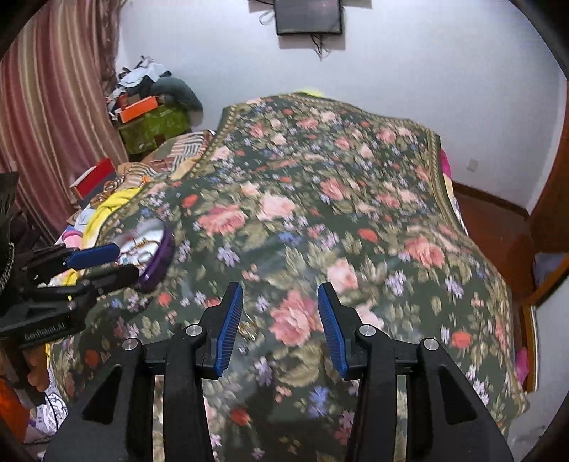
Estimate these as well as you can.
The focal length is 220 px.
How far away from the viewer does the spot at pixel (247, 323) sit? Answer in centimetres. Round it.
21 centimetres
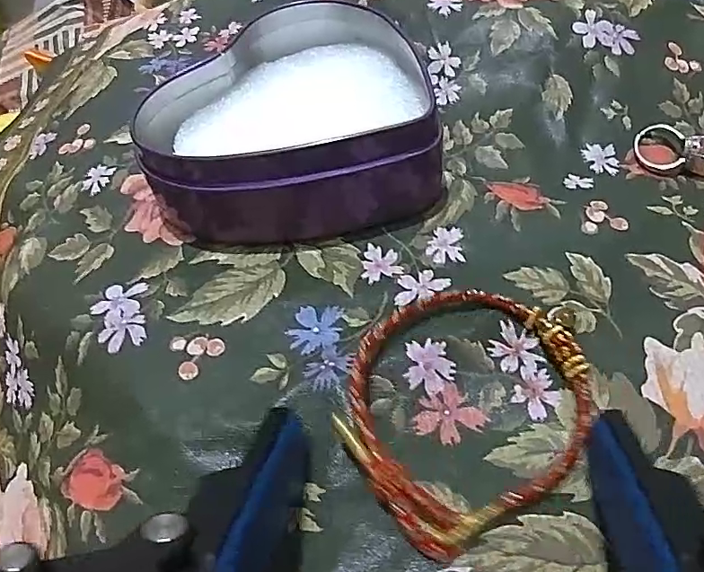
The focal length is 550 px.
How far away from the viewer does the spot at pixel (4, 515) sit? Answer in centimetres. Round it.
15 centimetres
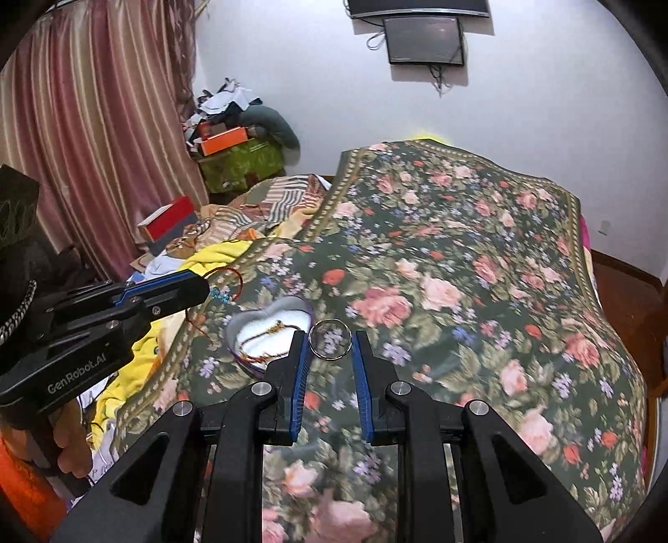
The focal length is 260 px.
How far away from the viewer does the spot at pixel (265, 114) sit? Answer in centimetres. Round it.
133 centimetres
